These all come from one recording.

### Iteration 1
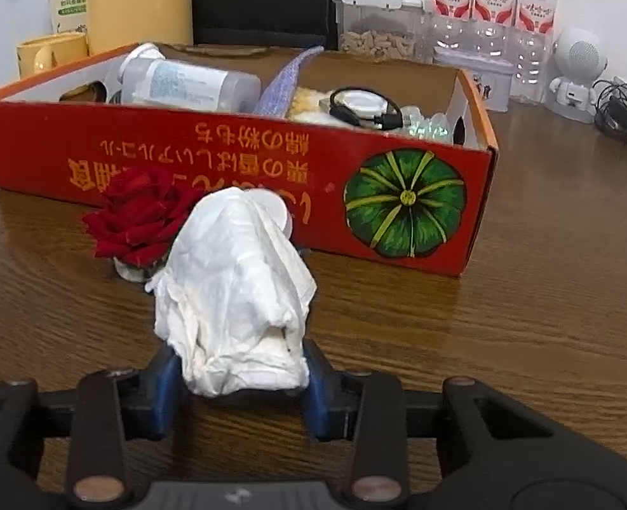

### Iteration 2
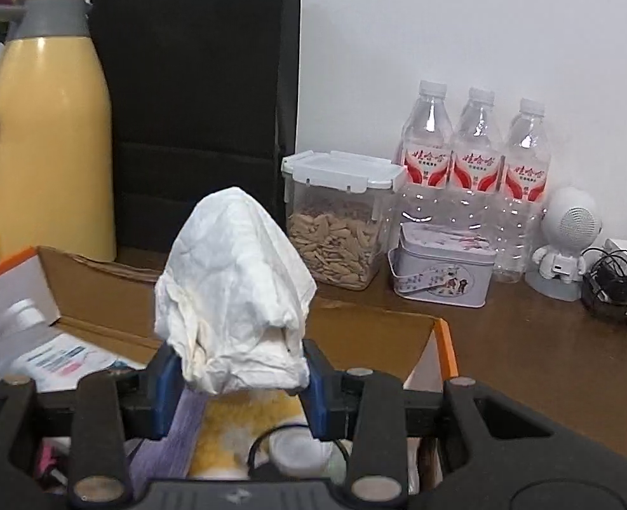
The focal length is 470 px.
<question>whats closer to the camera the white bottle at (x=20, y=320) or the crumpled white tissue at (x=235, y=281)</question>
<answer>The crumpled white tissue sits closer.</answer>
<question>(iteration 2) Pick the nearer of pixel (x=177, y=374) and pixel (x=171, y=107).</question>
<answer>Closer: pixel (x=177, y=374)</answer>
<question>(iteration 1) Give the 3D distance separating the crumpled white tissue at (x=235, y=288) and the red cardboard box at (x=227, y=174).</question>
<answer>0.128m or so.</answer>
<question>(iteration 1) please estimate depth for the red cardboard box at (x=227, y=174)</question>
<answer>0.236m from the camera.</answer>
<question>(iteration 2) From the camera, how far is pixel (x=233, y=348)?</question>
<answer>Its depth is about 0.116m.</answer>
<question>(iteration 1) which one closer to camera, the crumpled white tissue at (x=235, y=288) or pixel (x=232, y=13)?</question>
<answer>The crumpled white tissue at (x=235, y=288) is closer to the camera.</answer>
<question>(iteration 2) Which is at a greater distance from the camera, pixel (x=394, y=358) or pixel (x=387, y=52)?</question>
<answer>Farther: pixel (x=387, y=52)</answer>
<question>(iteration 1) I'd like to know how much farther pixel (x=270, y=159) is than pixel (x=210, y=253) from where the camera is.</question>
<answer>Roughly 0.091m farther from the camera.</answer>
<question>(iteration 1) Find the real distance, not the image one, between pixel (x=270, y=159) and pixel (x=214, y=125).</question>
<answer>approx 0.032m</answer>
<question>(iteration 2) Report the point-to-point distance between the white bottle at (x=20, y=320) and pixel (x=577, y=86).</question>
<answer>Estimated: 0.632m.</answer>
